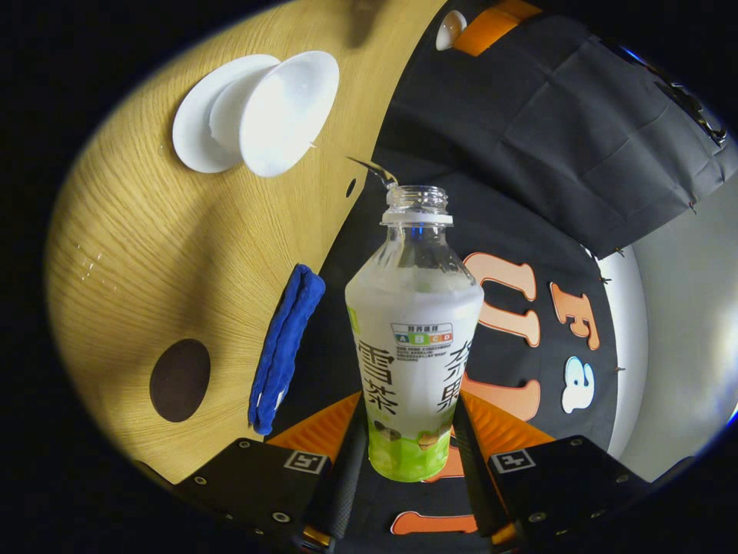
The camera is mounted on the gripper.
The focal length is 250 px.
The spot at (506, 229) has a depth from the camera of 767 mm.
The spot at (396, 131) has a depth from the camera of 743 mm.
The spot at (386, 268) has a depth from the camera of 82 mm.
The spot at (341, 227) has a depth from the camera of 656 mm.
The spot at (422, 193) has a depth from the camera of 81 mm.
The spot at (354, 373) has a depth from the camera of 468 mm.
